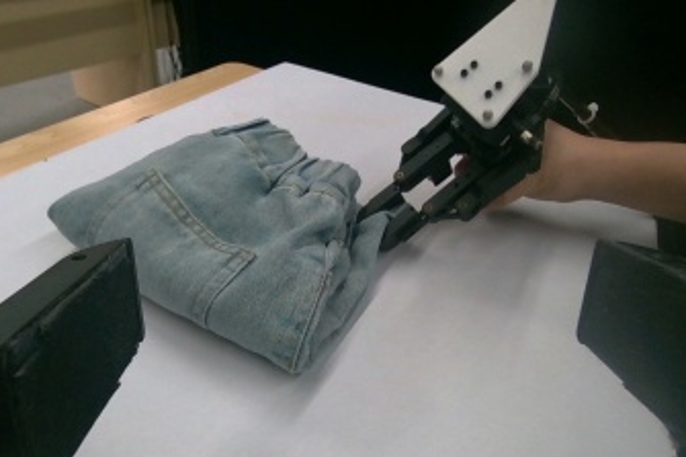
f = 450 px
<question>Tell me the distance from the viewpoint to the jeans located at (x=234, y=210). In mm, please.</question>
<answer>267 mm</answer>
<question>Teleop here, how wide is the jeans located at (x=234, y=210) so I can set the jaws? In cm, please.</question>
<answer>17.1 cm</answer>
